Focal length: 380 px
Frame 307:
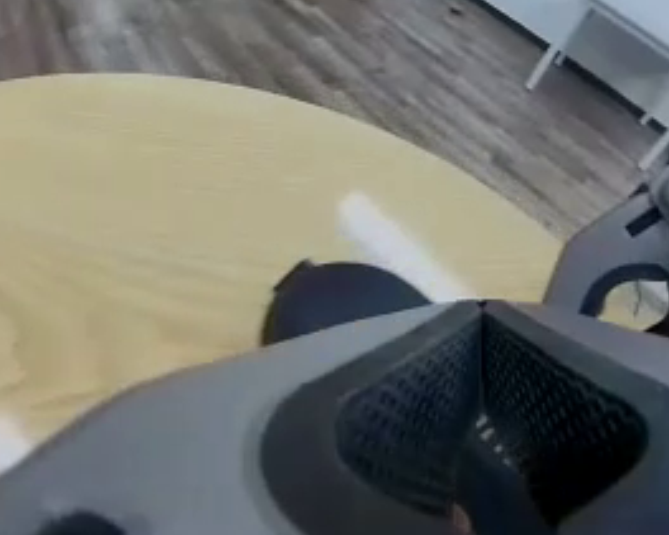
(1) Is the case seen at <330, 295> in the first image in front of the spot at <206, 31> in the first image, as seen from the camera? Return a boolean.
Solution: true
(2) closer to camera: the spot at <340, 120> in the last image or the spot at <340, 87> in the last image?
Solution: spot at <340, 120> in the last image
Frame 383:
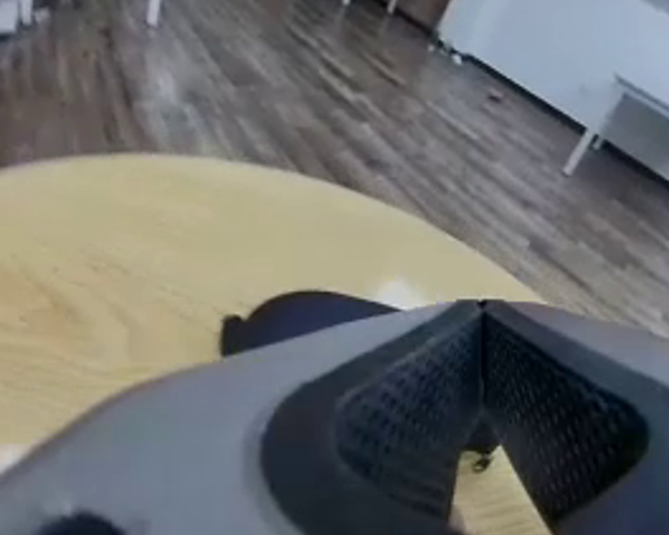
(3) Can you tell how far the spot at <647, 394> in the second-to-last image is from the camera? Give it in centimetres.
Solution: 5.7
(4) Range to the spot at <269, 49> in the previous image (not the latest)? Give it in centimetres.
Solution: 149.4
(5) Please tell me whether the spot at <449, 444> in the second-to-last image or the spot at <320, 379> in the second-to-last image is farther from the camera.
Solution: spot at <449, 444> in the second-to-last image
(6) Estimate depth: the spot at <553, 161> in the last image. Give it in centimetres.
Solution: 217.0
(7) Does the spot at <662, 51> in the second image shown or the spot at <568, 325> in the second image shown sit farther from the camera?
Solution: spot at <662, 51> in the second image shown
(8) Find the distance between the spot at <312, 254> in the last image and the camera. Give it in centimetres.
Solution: 31.8
